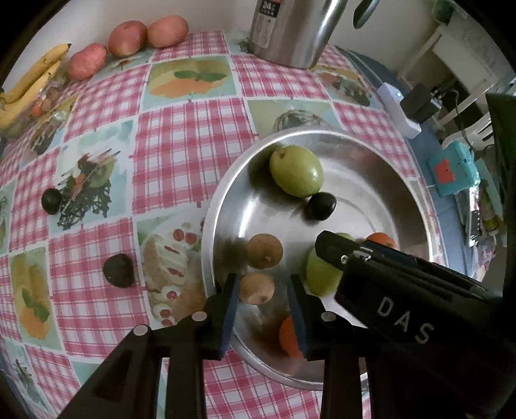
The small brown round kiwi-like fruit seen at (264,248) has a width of 26 mm.
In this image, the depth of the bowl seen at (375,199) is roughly 197 mm.
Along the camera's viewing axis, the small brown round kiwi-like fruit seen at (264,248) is 142 mm out.
